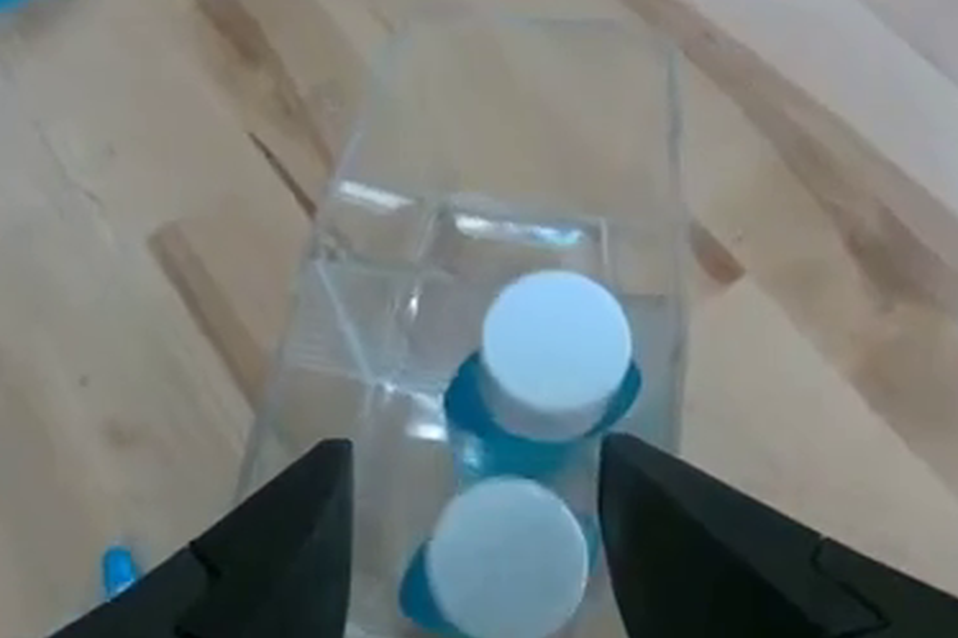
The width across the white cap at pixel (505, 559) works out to 2.2 centimeters.
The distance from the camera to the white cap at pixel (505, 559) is 11.7 centimeters.
